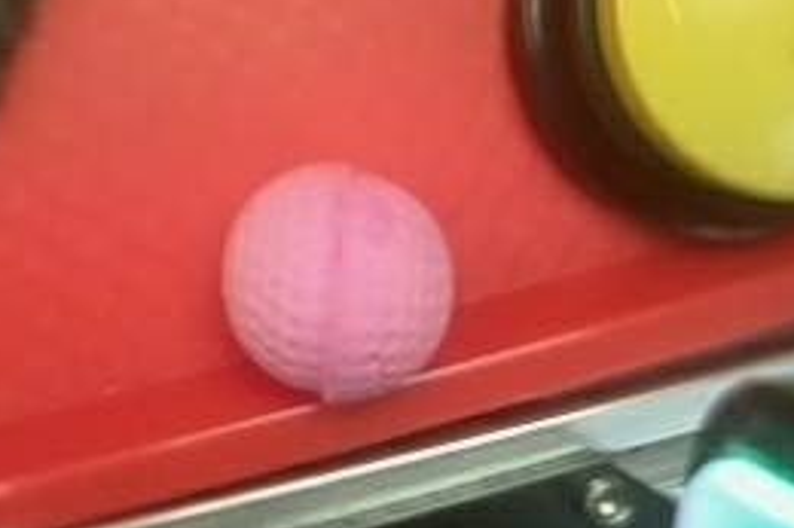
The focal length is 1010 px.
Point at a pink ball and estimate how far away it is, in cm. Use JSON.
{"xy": [337, 260], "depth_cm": 16.7}
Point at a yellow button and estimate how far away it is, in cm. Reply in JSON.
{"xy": [783, 1], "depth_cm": 16.9}
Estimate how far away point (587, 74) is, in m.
0.182
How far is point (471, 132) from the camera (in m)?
0.201
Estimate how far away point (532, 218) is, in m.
0.201
